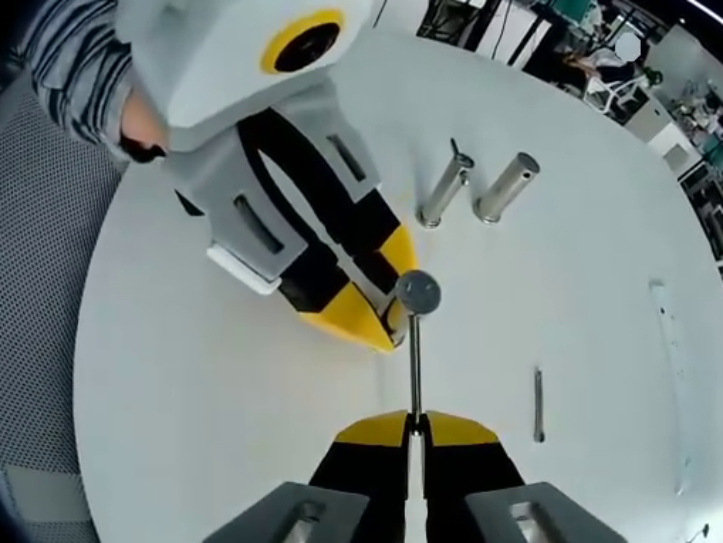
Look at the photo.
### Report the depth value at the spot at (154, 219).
18.1 centimeters.

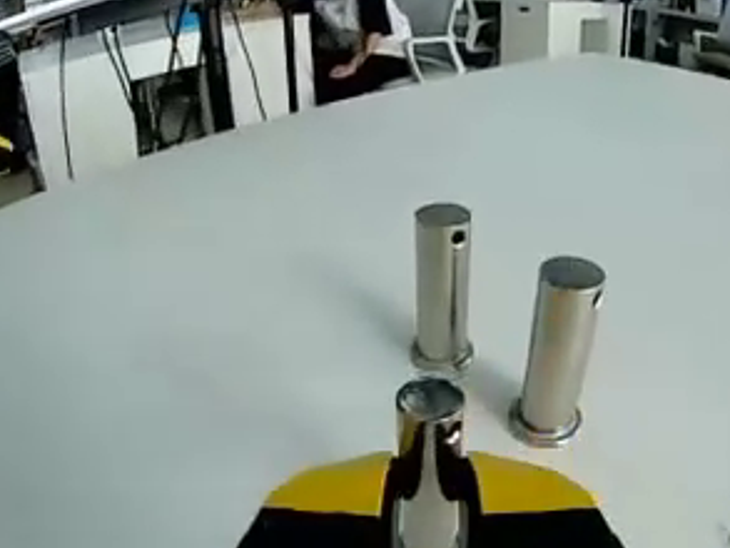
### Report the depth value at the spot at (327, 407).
19.3 centimeters.

